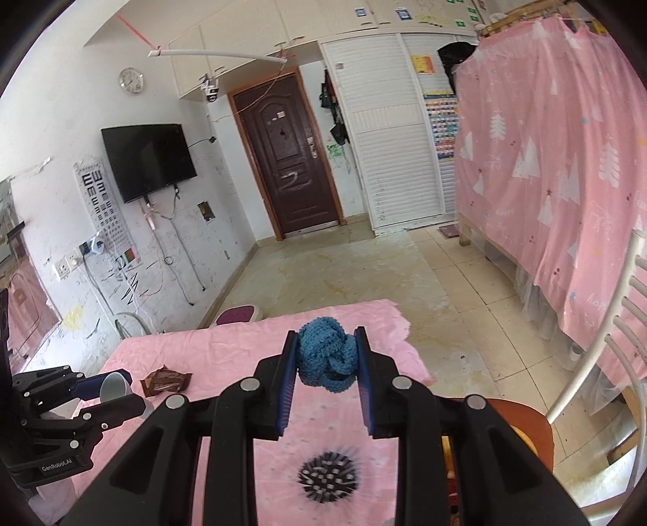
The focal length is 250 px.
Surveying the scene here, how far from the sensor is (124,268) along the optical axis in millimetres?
1108

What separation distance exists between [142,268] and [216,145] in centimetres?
186.7

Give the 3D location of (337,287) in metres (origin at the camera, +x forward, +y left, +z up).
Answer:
(1.836, -0.093, -0.086)

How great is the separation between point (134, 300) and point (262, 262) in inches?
62.77

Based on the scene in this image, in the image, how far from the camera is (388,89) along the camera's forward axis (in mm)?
1703

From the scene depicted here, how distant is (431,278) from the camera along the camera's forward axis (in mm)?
1591

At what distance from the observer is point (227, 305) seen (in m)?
2.038

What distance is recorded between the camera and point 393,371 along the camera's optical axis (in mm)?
88

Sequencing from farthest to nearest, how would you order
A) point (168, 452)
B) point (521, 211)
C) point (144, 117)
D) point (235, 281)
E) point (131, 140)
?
point (235, 281) → point (144, 117) → point (131, 140) → point (521, 211) → point (168, 452)

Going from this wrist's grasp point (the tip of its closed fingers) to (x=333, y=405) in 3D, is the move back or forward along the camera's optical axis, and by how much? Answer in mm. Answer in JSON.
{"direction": "forward", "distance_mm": 88}

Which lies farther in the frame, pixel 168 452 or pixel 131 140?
pixel 131 140

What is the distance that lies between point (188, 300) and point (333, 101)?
2085mm

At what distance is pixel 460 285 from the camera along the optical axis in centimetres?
142.1

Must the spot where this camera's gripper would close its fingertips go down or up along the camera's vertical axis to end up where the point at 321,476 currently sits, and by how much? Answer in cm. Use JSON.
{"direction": "down", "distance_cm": 12.5}

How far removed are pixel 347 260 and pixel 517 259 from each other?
139.6 cm

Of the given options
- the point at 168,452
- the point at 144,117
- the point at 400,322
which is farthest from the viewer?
the point at 144,117

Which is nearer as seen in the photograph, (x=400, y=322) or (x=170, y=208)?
(x=400, y=322)

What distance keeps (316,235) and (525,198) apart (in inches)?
89.48

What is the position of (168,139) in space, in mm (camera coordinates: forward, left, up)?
(1507, 1273, 1119)

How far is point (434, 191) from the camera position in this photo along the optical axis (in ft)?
7.087

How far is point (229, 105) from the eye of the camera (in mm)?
2247

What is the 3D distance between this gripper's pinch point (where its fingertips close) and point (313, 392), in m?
0.136

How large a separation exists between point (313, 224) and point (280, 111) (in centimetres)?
146.8

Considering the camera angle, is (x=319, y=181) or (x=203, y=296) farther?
(x=319, y=181)

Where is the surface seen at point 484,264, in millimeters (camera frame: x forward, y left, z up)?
(1511, -1146, 88)

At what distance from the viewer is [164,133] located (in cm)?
144.8

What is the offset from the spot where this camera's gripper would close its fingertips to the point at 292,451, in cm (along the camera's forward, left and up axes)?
(5.1, 2.9, -11.9)
